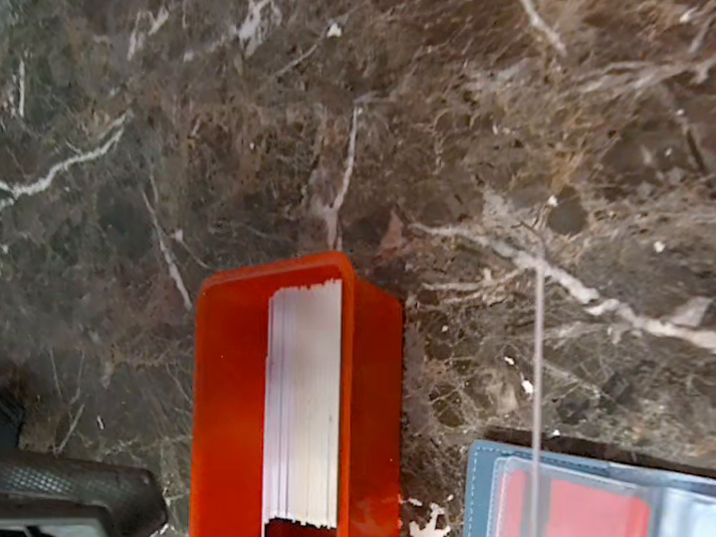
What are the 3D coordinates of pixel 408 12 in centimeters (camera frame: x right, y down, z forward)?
(2.7, -10.1, 31.9)

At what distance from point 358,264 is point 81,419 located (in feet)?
0.830

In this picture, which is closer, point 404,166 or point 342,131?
point 404,166

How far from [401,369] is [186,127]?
0.212 m

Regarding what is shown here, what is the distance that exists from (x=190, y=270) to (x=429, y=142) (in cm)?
17.1

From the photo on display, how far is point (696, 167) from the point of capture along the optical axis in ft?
0.690

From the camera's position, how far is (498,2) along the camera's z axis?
0.928 ft

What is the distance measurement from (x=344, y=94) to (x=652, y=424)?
20.7 cm

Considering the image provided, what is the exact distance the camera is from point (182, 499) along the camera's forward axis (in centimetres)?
38.5

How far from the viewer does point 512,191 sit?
0.263 m

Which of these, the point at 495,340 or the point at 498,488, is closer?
the point at 498,488

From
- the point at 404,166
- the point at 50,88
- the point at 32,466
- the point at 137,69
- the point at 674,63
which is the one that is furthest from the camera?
the point at 50,88

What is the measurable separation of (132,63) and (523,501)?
371 millimetres

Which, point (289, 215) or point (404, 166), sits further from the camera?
point (289, 215)

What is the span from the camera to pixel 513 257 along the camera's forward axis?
0.841 ft

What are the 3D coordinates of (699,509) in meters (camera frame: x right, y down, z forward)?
(0.103, 0.067, 0.179)

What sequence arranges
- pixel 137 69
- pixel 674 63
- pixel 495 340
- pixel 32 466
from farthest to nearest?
pixel 137 69 → pixel 495 340 → pixel 674 63 → pixel 32 466

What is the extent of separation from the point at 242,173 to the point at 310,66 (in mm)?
64

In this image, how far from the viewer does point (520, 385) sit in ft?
0.801

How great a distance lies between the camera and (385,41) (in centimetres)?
32.6

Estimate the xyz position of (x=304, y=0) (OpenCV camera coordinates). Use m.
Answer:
(-0.019, -0.118, 0.373)

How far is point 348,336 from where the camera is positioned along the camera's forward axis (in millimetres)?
254

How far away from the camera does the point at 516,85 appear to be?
0.885 feet
